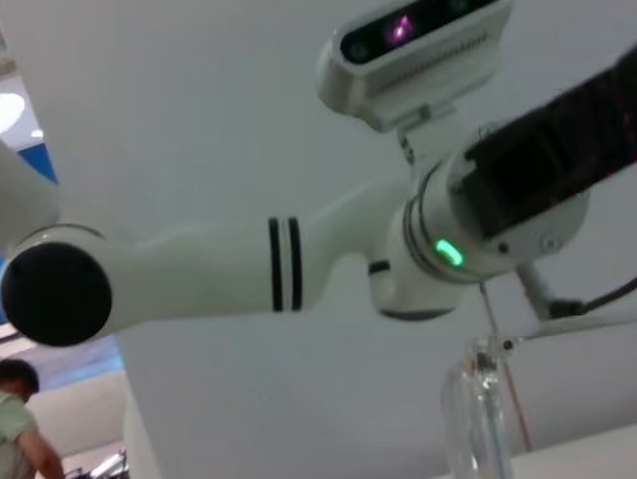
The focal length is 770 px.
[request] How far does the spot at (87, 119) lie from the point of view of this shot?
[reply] 77.1 cm.
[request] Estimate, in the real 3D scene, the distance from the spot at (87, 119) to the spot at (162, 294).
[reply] About 40.9 cm apart.
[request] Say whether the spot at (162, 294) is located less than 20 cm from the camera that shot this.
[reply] No
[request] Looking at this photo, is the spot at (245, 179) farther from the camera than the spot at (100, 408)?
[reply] No
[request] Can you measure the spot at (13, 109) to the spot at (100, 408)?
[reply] The distance is about 247.4 cm.
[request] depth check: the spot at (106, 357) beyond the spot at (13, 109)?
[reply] No
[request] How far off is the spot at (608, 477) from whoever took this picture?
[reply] Roughly 64.9 cm from the viewpoint.
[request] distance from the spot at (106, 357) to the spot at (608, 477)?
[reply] It comes to 365.7 cm.
